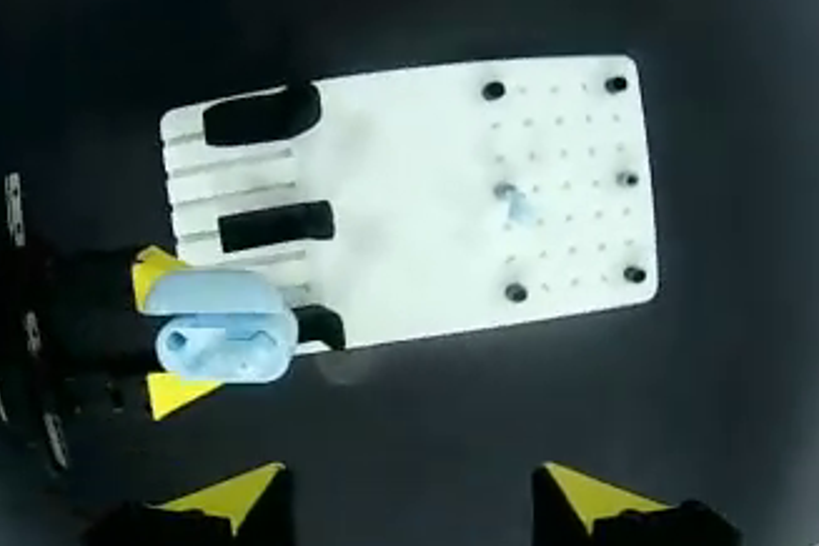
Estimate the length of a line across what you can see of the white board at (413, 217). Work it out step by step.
True size ~ 15.8 cm
Endpoints: (395, 70), (429, 336)
Apparent size = sqrt((429 - 395)**2 + (336 - 70)**2) = 268 px
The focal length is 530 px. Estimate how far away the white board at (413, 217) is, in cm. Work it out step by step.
Distance from the camera = focal length * true size / apparent size = 530 * 15.8 / 268 = 31.2 cm
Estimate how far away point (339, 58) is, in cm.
29.0
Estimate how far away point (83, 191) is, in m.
0.283
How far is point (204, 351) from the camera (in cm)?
17.1
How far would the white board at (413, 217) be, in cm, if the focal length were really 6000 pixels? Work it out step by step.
Distance from the camera = focal length * true size / apparent size = 6000 * 15.8 / 268 = 353.7 cm
